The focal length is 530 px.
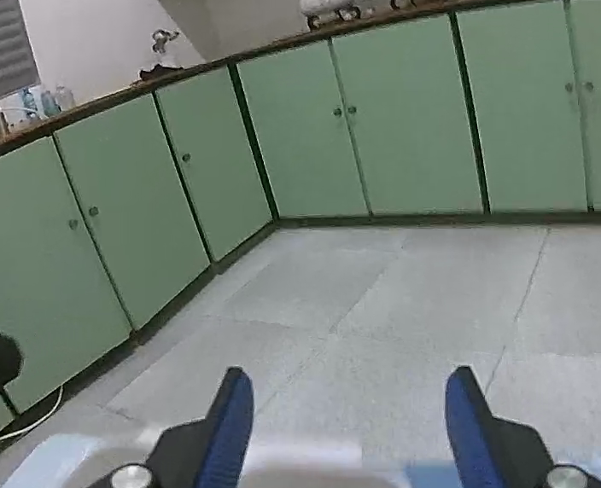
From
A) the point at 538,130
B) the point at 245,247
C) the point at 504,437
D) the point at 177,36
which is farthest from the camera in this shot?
the point at 177,36

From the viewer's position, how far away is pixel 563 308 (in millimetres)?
1206

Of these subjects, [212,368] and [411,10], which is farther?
[411,10]

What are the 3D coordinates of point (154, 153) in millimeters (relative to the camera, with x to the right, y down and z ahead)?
(-505, -312, 1743)

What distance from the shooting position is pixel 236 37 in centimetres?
261.1

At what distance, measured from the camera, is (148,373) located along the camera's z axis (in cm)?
150.1

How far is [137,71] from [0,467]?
1785mm

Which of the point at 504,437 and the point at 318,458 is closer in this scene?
the point at 504,437

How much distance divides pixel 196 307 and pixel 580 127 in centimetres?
141.1

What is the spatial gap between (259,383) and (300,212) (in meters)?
1.041

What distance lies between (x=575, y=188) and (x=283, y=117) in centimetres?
112.8

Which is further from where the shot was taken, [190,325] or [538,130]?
[190,325]

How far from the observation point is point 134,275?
166.2 cm

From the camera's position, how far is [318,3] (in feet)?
6.299

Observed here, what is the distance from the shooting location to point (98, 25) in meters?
2.093

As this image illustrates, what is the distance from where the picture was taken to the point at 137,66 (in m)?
2.282

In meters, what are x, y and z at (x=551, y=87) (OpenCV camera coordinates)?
(0.755, -0.484, 1.412)

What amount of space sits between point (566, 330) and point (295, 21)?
6.274 feet

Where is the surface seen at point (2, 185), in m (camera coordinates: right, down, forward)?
(-0.840, -0.165, 1.295)

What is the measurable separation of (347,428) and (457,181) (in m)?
1.019

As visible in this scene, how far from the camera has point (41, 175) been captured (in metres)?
1.385

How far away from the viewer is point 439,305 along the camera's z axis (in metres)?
1.405

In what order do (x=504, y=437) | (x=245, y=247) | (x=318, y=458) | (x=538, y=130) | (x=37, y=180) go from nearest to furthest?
(x=504, y=437) → (x=318, y=458) → (x=37, y=180) → (x=538, y=130) → (x=245, y=247)
